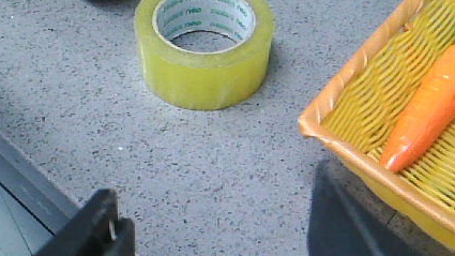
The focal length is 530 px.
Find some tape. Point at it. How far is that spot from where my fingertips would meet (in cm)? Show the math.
Where the fingertips would meet: at (221, 224), depth ≈ 11.7 cm
Tape: at (195, 80), depth ≈ 39.1 cm
Forward = object depth - fingertip depth = 39.1 - 11.7 = 27.4 cm
Right of the fingertips ≈ -1.2 cm
Down from the fingertips ≈ -3.1 cm
Total distance = √(forward² + right² + down²) = √(27.4² + (-1.2)² + (-3.1)²) = 27.6 cm
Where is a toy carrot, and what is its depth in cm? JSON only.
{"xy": [454, 80], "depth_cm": 38.7}
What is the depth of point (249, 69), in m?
0.401
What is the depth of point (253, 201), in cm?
36.2
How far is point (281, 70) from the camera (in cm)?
44.9
